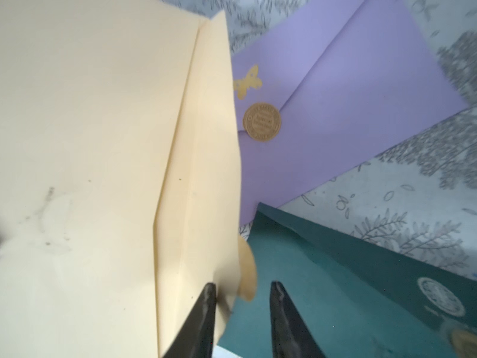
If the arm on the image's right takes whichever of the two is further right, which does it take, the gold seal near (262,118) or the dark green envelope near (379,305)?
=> The dark green envelope
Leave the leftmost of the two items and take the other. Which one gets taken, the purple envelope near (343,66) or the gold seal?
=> The purple envelope
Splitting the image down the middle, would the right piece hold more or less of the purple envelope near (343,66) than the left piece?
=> More
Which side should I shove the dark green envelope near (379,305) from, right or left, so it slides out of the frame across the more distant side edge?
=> Right
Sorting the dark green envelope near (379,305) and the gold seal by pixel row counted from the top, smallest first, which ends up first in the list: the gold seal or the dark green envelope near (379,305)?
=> The gold seal
